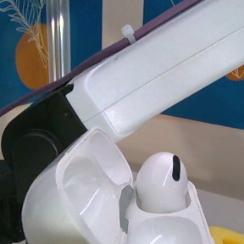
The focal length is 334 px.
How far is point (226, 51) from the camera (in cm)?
23.4
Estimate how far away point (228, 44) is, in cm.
23.3
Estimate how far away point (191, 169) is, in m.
0.796
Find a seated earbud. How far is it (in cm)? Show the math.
Location: (162, 181)
Edges: (135, 182), (187, 182)
Span in the image = 187 − 135 = 52 px
Actual span ≈ 1.4 cm
Distance = focal length × actual span ÷ span in the image = 334 × 1.4 ÷ 52 = 9.0 cm
